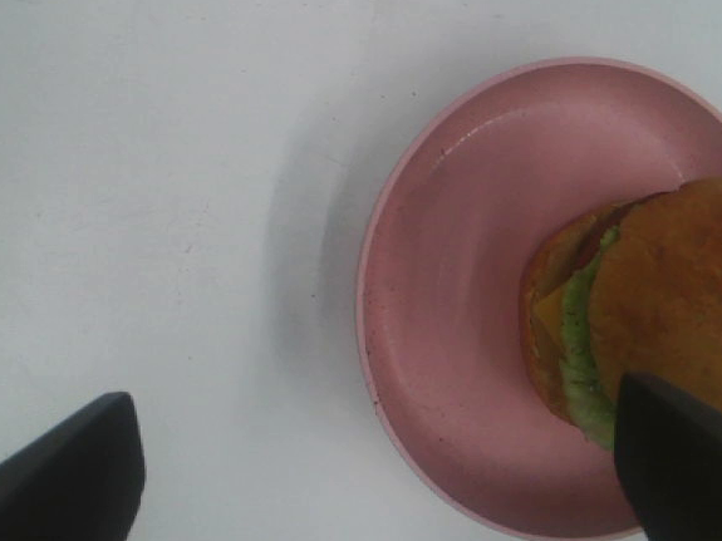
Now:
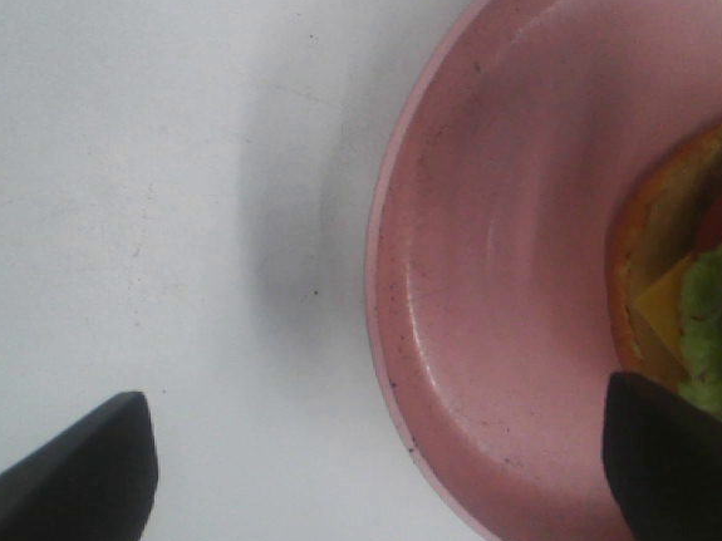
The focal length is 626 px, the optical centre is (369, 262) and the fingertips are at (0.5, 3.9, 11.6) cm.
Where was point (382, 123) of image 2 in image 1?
[375, 182]
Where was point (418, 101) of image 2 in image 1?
[402, 168]
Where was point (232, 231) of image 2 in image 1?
[260, 243]
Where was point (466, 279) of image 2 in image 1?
[422, 297]
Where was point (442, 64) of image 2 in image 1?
[420, 146]
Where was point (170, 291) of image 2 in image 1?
[207, 282]
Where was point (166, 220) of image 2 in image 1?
[214, 229]
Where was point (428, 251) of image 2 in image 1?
[398, 273]
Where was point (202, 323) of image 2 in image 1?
[228, 308]
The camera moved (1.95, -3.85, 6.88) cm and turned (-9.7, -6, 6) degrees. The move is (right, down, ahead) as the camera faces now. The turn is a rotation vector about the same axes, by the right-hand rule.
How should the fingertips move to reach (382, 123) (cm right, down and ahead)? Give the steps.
Same point in image 1: (375, 182)
Lens distortion: small
Without the rotation = (375, 182) rotated by (9.7, 6, -6) degrees = (428, 66)
Shift in y = 66 − 123 = -57 px
Pixels from centre = 66 − 262 = -196 px
Depth = (focal length × move down − pixels from centre × move ahead) ÷ shift = (626 × (-3.85) − (-196) × 6.88) ÷ (-57) = (-2410.1 − (-1348.48)) ÷ (-57) = -1061.62 ÷ (-57) = 18.6 cm
Right of the camera = (x − centre x) × depth ÷ focal length = (382 − 369) × 18.6 ÷ 626 = 0.4 cm
Down from the camera = (y − centre y) × depth ÷ focal length = (123 − 262) × 18.6 ÷ 626 = -4.1 cm
From the fingertips = (right, down, depth) − fingertips = (0.4, -4.1, 18.6) − (0.5, 3.9, 11.6) = (-0.1, -8.0, 7.0) cm
Would closing now pinch that exact spot? no
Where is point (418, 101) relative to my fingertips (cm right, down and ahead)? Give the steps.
Same point in image 1: (402, 168)
Lens distortion: small
Without the rotation = (402, 168) rotated by (9.7, 6, -6) degrees = (455, 47)
Shift in y = 47 − 101 = -54 px
Pixels from centre = 47 − 262 = -215 px
Depth = (focal length × move down − pixels from centre × move ahead) ÷ shift = (626 × (-3.85) − (-215) × 6.88) ÷ (-54) = (-2410.1 − (-1479.2)) ÷ (-54) = -930.9 ÷ (-54) = 17.2 cm
Right of the camera = (x − centre x) × depth ÷ focal length = (418 − 369) × 17.2 ÷ 626 = 1.3 cm
Down from the camera = (y − centre y) × depth ÷ focal length = (101 − 262) × 17.2 ÷ 626 = -4.4 cm
From the fingertips = (right, down, depth) − fingertips = (1.3, -4.4, 17.2) − (0.5, 3.9, 11.6) = (0.8, -8.3, 5.6) cm
Would closing now pinch that exact spot? no
